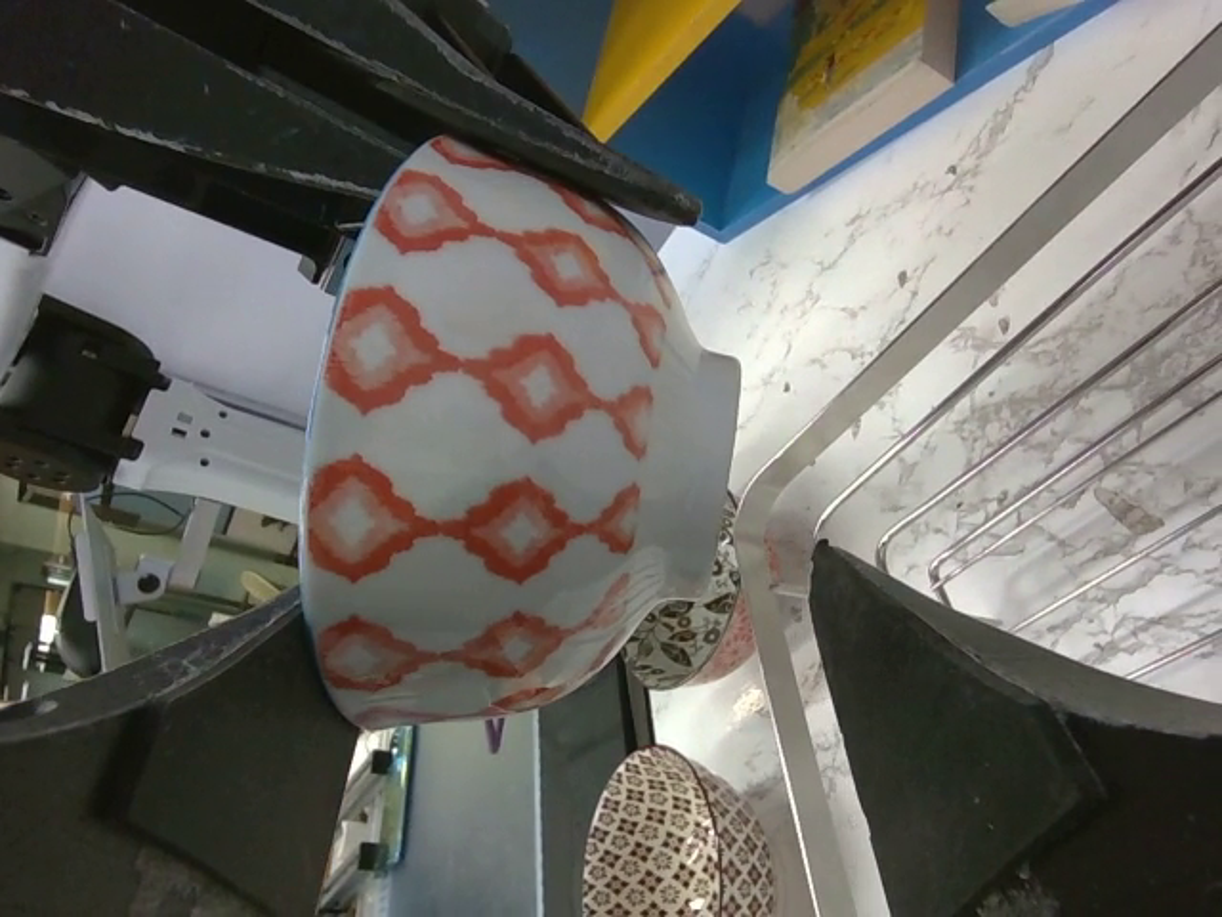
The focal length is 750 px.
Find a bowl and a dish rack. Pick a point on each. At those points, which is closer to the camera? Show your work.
Bowl: at (506, 501), depth ≈ 10.4 cm
Dish rack: at (1194, 77), depth ≈ 17.9 cm
Compare the depths: 10.4 < 17.9
Closer to the camera: bowl
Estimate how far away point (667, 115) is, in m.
0.576
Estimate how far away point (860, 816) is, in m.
0.322
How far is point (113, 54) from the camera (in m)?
0.119
